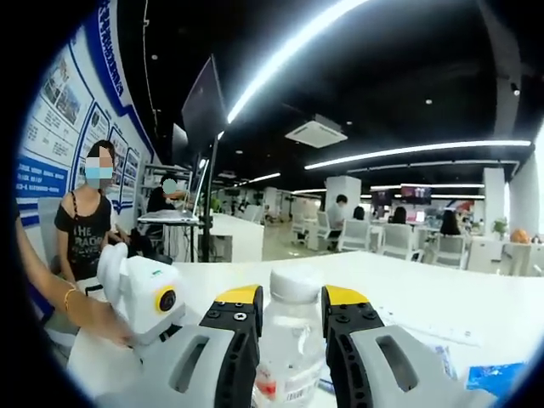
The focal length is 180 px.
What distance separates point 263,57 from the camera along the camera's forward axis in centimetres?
173.6

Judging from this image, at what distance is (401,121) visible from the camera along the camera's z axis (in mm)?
2701

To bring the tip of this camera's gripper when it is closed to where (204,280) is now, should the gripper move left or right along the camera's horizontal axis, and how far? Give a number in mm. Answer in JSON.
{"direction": "left", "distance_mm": 250}

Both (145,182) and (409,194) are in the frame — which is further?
(145,182)

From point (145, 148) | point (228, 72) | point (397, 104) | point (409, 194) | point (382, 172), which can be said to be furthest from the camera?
point (382, 172)

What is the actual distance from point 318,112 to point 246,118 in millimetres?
1520

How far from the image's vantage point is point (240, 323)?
0.064 metres

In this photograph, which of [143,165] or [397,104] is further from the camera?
[143,165]

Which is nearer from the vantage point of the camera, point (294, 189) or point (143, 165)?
point (143, 165)

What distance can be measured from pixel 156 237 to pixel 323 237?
298.1cm

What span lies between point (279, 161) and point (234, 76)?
342.9 centimetres

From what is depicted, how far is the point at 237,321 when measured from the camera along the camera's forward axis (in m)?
0.065

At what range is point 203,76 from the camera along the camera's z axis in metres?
0.601

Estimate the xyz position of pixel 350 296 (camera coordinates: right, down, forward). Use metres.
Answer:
(0.035, 0.051, 0.089)

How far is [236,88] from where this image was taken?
2392 mm

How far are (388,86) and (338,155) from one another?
2.741 meters

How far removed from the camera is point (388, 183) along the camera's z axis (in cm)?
480.6

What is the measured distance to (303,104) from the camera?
2847 millimetres

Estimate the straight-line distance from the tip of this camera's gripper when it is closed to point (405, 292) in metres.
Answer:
0.492

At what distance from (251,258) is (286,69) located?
8.666ft

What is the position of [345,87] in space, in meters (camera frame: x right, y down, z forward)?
(0.885, -1.838, 2.258)

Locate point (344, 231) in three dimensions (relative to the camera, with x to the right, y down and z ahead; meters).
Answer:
(0.967, 0.430, 2.983)

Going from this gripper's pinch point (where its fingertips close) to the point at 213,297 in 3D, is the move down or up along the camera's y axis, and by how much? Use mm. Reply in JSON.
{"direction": "down", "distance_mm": 159}

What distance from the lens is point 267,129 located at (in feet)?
12.597

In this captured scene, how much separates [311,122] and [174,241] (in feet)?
9.371

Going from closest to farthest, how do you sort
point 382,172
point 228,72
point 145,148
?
point 228,72 → point 145,148 → point 382,172

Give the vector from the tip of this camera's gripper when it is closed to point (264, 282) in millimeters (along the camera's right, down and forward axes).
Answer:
(-81, 171, 374)
